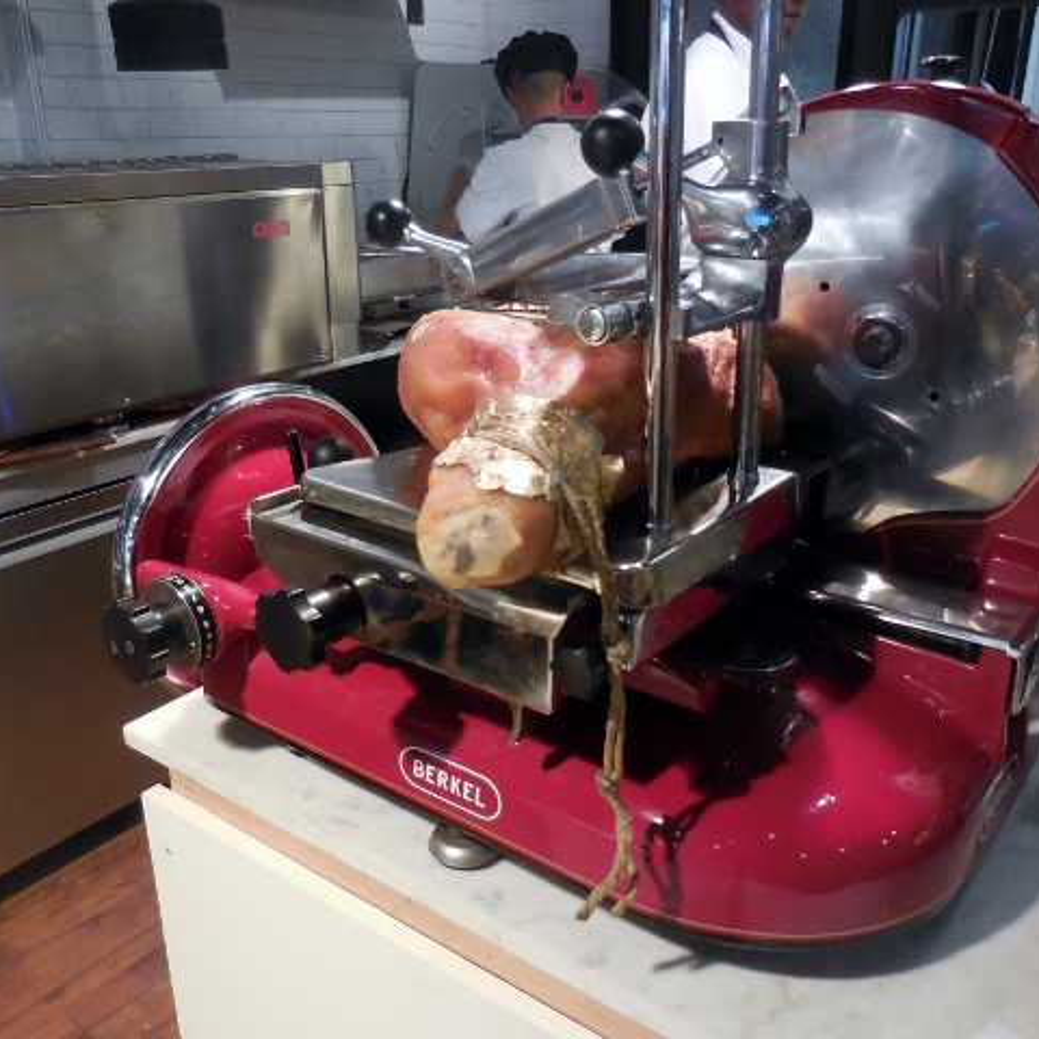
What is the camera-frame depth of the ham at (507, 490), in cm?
71.6
